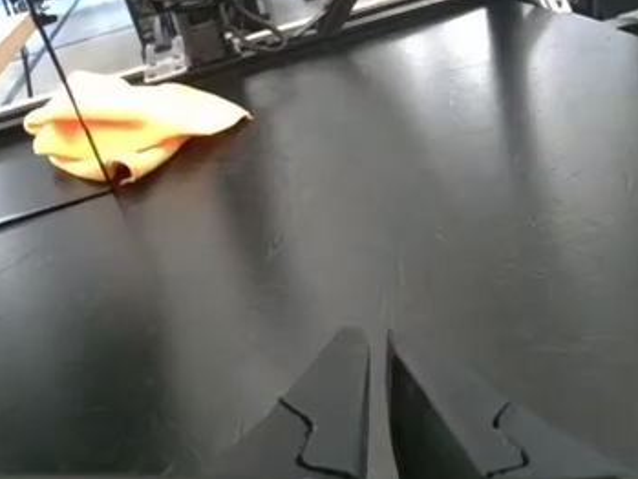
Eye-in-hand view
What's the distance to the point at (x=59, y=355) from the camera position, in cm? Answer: around 32.7 cm
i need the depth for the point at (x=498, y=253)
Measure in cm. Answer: around 31.8 cm
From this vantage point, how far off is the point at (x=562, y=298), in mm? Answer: around 279 mm
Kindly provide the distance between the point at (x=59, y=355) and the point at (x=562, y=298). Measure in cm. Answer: around 26.6 cm
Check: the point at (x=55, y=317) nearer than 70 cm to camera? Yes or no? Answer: yes
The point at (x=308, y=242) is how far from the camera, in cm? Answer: around 36.6 cm
